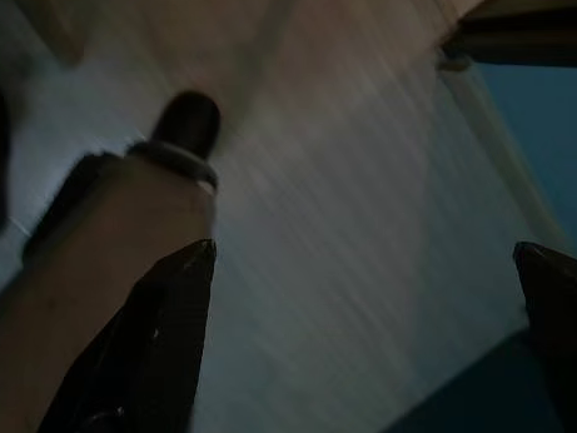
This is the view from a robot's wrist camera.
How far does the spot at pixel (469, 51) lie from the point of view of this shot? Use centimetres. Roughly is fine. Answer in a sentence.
Looking through the camera, the spot at pixel (469, 51) is about 53 cm away.
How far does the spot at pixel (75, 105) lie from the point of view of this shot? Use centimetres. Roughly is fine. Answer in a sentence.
Looking through the camera, the spot at pixel (75, 105) is about 57 cm away.
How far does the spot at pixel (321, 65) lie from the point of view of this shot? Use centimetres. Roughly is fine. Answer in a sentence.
Looking through the camera, the spot at pixel (321, 65) is about 61 cm away.
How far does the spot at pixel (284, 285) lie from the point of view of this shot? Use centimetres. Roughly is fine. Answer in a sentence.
Looking through the camera, the spot at pixel (284, 285) is about 67 cm away.
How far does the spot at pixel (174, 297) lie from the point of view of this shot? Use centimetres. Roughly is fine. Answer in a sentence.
Looking through the camera, the spot at pixel (174, 297) is about 9 cm away.
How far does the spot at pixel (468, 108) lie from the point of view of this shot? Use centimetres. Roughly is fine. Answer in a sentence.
Looking through the camera, the spot at pixel (468, 108) is about 63 cm away.
